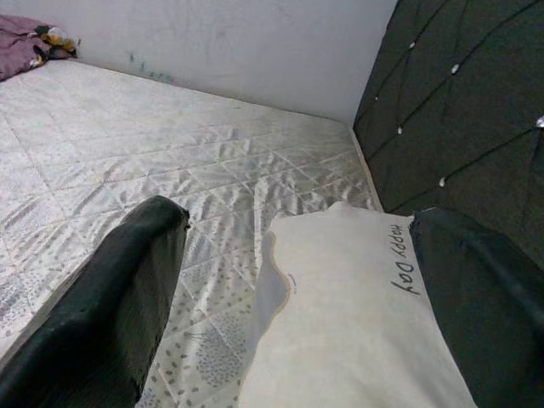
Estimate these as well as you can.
How far off is the spot at pixel column 139, row 127 from whoever took this picture?
(A) 1.93 m (B) 0.94 m
Answer: B
the depth at the spot at pixel column 244, row 387?
(A) 0.37 m (B) 0.25 m
Answer: A
Find which of the spot at pixel column 240, row 140 and the spot at pixel column 52, row 273 lies farther from the camera.
(A) the spot at pixel column 240, row 140 (B) the spot at pixel column 52, row 273
Answer: A
